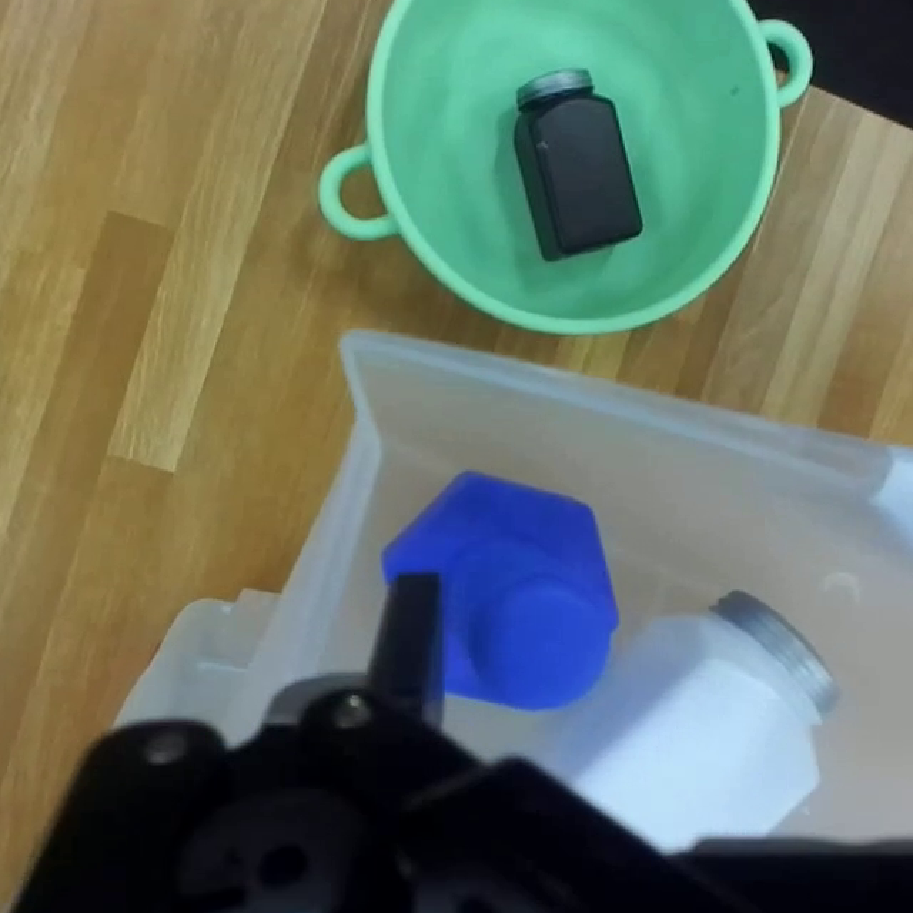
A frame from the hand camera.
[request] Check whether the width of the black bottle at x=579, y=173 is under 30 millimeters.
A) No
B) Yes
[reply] A
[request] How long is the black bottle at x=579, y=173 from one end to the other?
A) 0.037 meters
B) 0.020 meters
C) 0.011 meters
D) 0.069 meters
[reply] D
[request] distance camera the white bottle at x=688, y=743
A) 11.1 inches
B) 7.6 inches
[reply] B
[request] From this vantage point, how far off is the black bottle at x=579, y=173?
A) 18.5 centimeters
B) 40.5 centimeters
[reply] B
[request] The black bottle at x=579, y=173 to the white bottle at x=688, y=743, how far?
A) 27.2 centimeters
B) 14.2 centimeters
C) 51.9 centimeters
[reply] A
